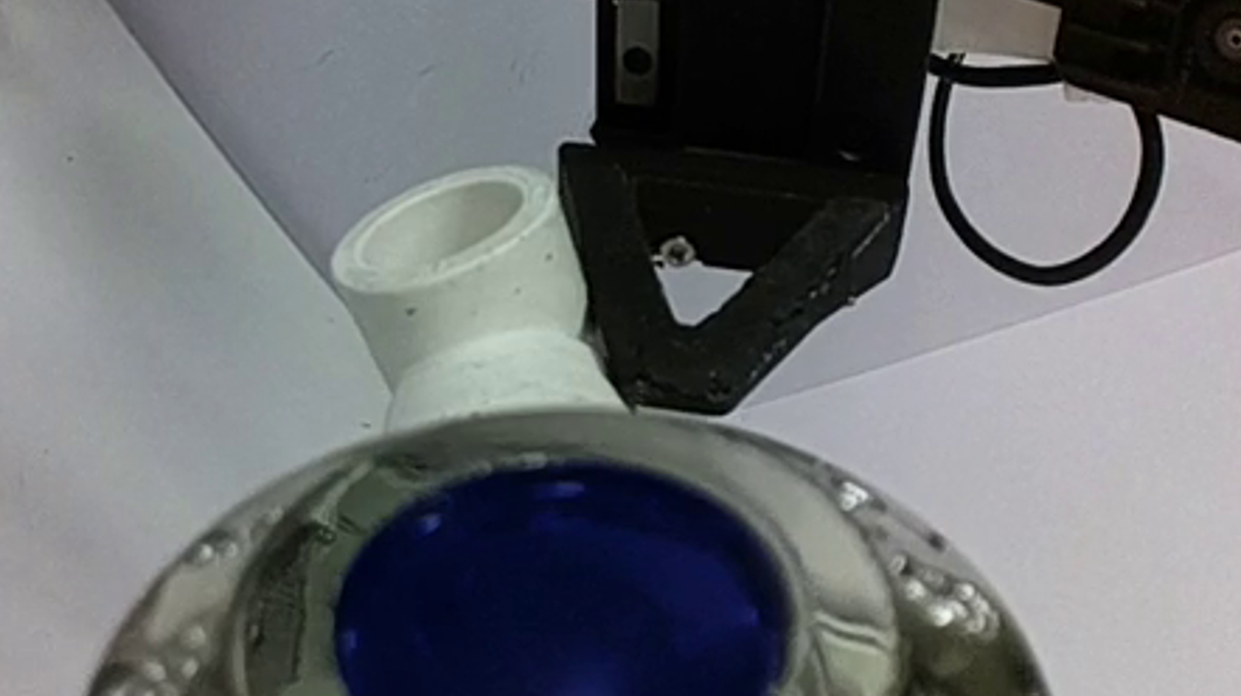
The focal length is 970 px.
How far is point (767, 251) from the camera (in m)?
0.17
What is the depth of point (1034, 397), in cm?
86.9
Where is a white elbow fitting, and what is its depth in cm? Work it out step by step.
Pixel: (461, 279)
Opposite edges: (370, 340), (580, 277)
Apparent size = √((580 - 370)² + (340 - 277)²) = 219 px
Real size ≈ 2.9 cm
Distance from the camera = focal length · real size / apparent size = 970 · 2.9 / 219 = 12.8 cm
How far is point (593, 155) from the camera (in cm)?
18.1
